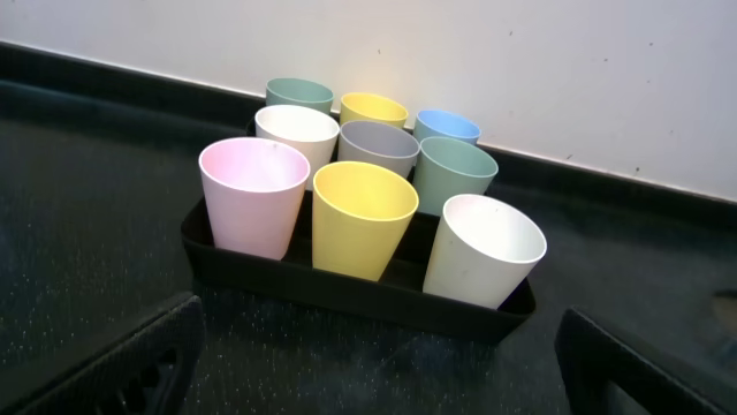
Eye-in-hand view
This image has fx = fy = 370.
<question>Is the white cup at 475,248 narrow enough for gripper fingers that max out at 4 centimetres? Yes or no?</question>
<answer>no</answer>
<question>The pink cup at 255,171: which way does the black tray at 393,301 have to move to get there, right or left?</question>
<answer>left</answer>
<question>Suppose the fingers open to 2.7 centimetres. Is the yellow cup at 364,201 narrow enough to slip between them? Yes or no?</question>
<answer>no</answer>
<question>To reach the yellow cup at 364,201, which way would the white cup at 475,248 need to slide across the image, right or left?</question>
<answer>left</answer>
